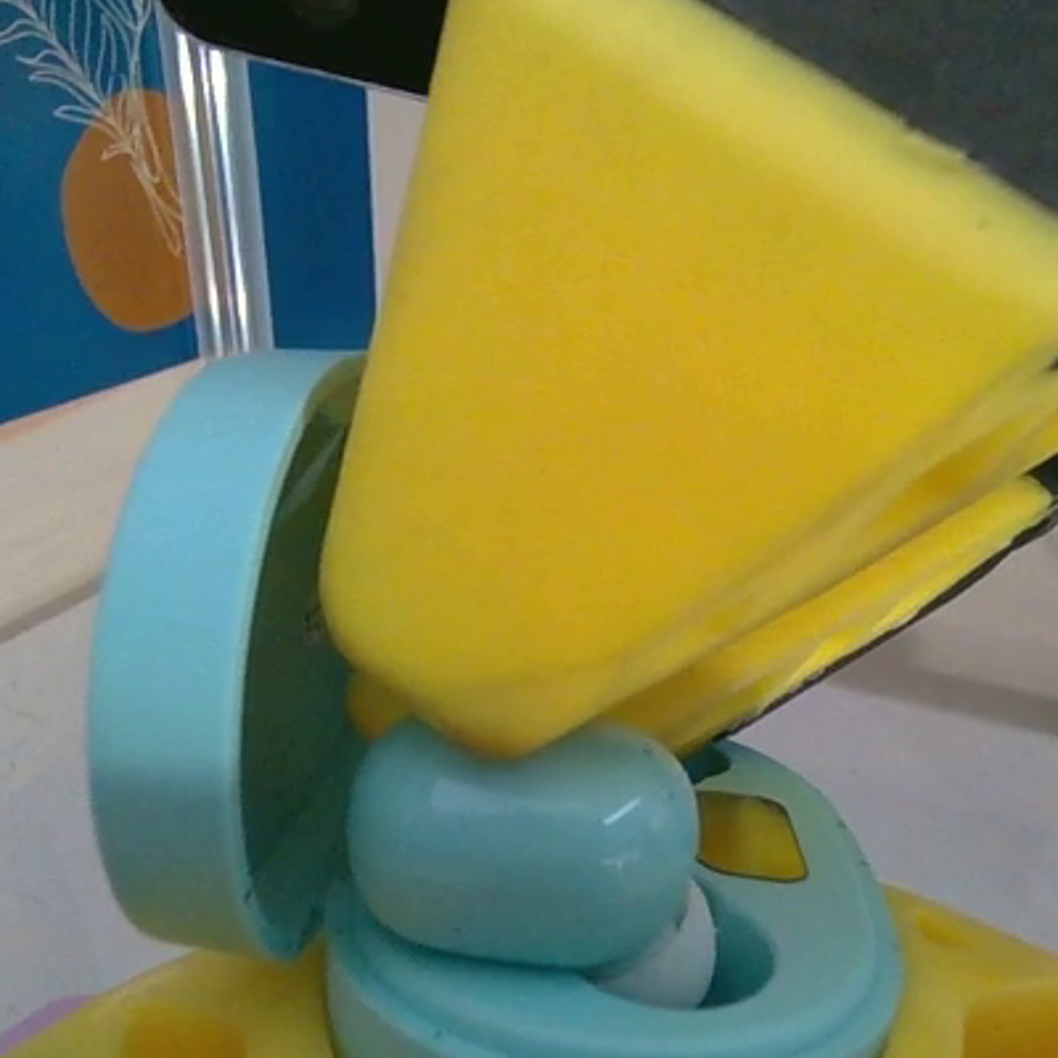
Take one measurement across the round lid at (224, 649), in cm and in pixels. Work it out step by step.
Real size ≈ 3.8 cm
Edge pixels: (224, 361), (224, 948)
Apparent size = 948 − 361 = 587 px
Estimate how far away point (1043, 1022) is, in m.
0.072
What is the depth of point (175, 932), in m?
0.065
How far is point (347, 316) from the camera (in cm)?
78.5
